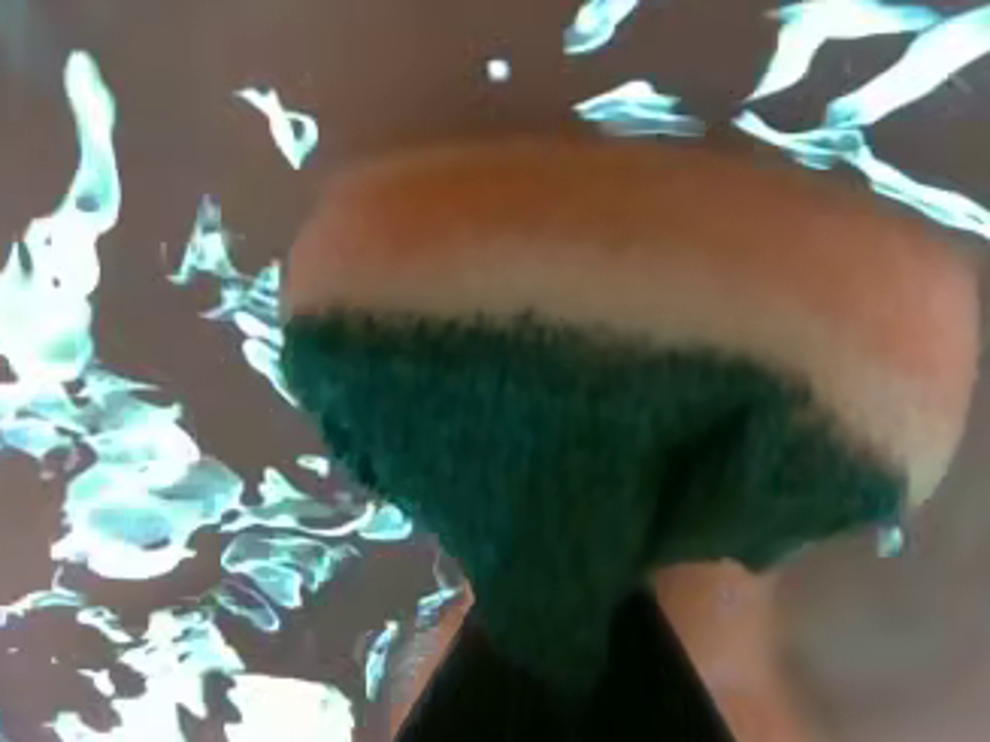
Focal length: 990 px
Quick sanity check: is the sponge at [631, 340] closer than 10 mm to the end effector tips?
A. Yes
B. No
B
